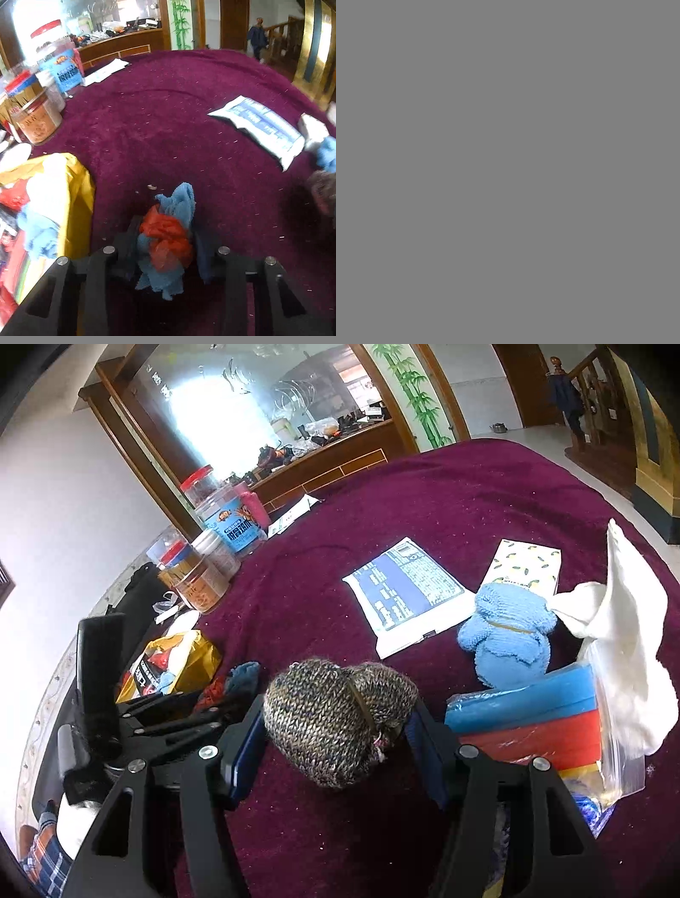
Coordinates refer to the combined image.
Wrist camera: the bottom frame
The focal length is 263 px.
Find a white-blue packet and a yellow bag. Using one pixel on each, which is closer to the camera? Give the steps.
White-blue packet: at (404, 591), depth ≈ 20.3 cm
Yellow bag: at (188, 659), depth ≈ 26.2 cm
Comparison: 20.3 < 26.2
Closer to the camera: white-blue packet
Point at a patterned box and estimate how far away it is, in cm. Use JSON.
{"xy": [528, 566], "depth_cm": 14.8}
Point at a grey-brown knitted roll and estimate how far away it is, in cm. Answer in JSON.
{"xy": [336, 719], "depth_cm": 9.3}
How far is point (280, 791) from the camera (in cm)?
15.5
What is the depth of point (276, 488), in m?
1.130
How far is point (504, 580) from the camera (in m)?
0.152
